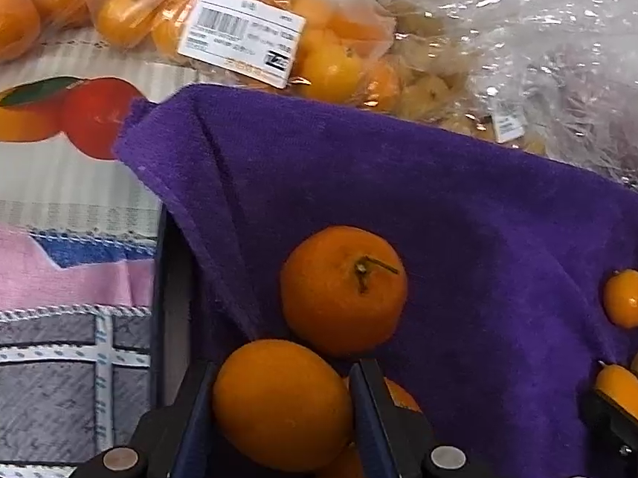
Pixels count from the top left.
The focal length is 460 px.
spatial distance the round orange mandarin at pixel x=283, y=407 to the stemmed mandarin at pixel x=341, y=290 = 4 cm.
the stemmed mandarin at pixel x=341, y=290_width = 4 cm.
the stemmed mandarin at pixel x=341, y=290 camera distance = 14 cm.
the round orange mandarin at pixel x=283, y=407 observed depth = 10 cm.
